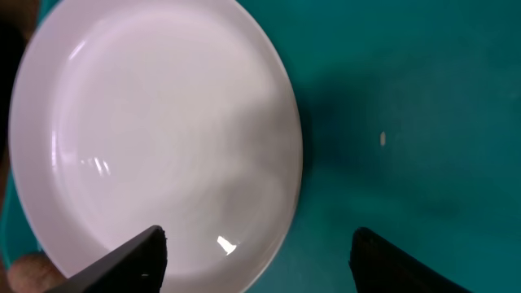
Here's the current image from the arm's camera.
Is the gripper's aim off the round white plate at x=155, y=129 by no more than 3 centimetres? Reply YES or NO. NO.
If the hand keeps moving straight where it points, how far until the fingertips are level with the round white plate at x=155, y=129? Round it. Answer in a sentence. Only counting the approach direction, the round white plate at x=155, y=129 is forward of the fingertip plane by 8 centimetres.
